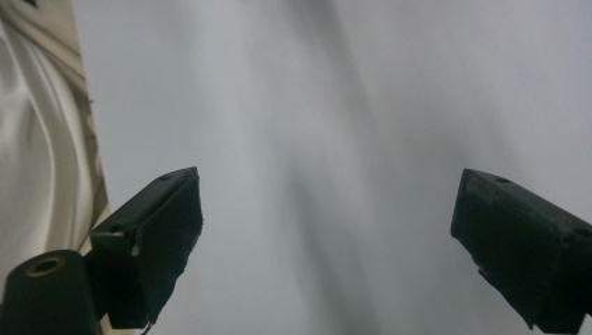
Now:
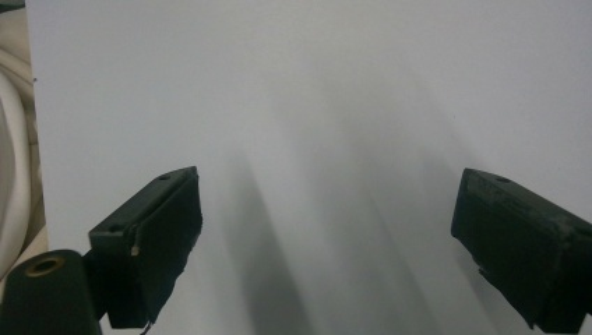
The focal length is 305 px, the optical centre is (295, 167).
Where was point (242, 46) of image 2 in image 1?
[275, 84]
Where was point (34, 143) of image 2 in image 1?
[90, 136]
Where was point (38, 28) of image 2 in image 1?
[89, 44]
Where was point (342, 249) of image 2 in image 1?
[343, 286]
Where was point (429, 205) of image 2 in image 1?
[419, 259]
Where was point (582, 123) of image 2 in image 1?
[575, 200]
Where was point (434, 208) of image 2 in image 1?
[423, 262]
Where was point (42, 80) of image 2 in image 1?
[98, 102]
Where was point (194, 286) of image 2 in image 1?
[229, 300]
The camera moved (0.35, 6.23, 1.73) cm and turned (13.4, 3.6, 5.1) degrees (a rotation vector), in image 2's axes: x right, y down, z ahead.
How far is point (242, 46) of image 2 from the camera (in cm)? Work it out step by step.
Same point in image 1: (275, 84)
Lens distortion: small
With the camera's turn undone = (275, 84) rotated by (-13.4, -3.6, -5.1) degrees = (253, 160)
Disparity in y = 160 - 46 = 114 px
Pixels from centre = 160 - 167 = -7 px
Depth = (focal length × move down - pixels from centre × move ahead) / disparity = (305 × 6.23 - (-7) × 1.73) / 114 = (1900.15 - (-12.11)) / 114 = 1912.26 / 114 = 16.8 cm
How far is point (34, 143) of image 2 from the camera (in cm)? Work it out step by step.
Same point in image 1: (90, 136)
Lens distortion: small
With the camera's turn undone = (90, 136) rotated by (-13.4, -3.6, -5.1) degrees = (60, 228)
Disparity in y = 228 - 143 = 85 px
Pixels from centre = 228 - 167 = 61 px
Depth = (focal length × move down - pixels from centre × move ahead) / disparity = (305 × 6.23 - 61 × 1.73) / 85 = (1900.15 - 105.53) / 85 = 1794.62 / 85 = 21.1 cm
